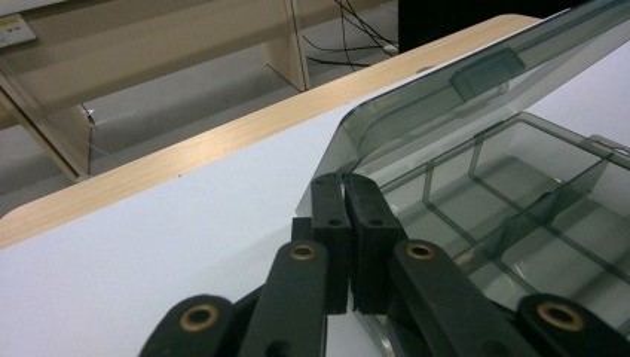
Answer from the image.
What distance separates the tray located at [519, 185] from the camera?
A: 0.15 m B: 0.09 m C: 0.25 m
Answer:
C
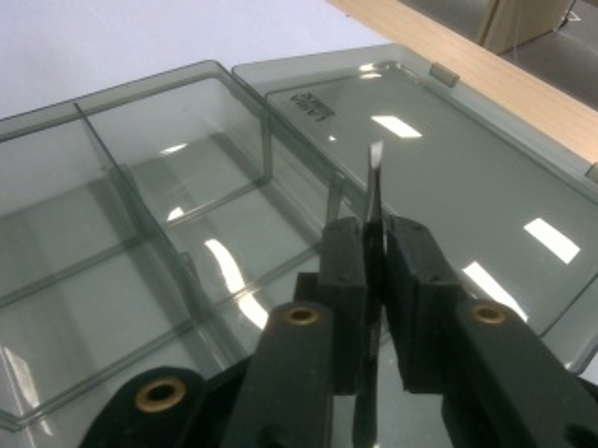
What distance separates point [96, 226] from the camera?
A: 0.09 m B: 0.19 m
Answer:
B
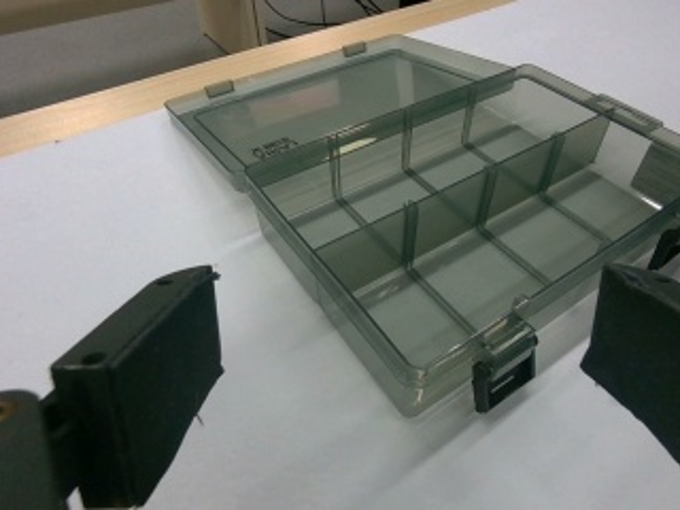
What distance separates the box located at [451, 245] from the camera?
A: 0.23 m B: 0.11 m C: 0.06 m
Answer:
A
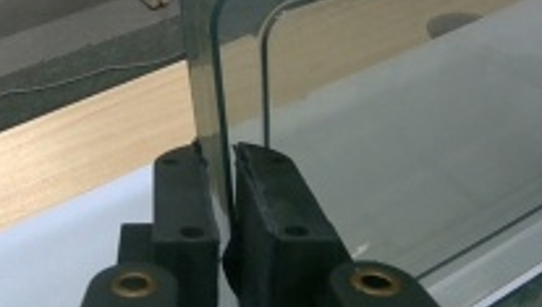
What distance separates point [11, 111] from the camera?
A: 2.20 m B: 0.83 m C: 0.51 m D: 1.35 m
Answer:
D
